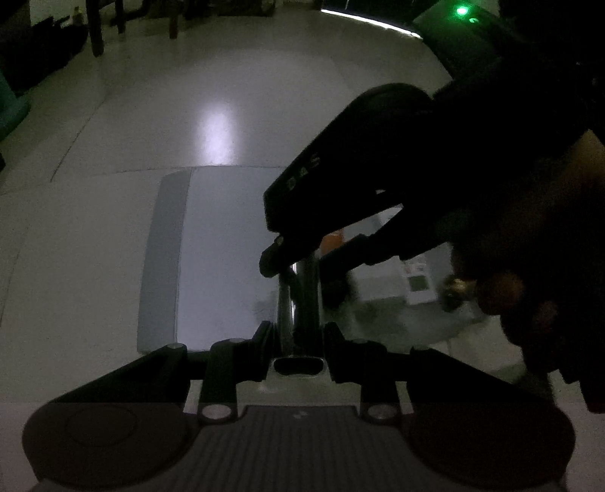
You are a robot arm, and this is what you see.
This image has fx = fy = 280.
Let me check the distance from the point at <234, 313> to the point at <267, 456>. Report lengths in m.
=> Roughly 0.245m.
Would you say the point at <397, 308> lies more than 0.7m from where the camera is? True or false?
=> False
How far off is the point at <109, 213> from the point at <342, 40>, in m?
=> roughly 1.097m
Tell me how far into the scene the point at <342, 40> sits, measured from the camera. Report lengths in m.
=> Roughly 0.881m.
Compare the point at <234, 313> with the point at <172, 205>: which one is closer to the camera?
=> The point at <234, 313>.
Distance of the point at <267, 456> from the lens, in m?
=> 0.045m or so.
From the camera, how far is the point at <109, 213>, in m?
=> That's 0.321m.
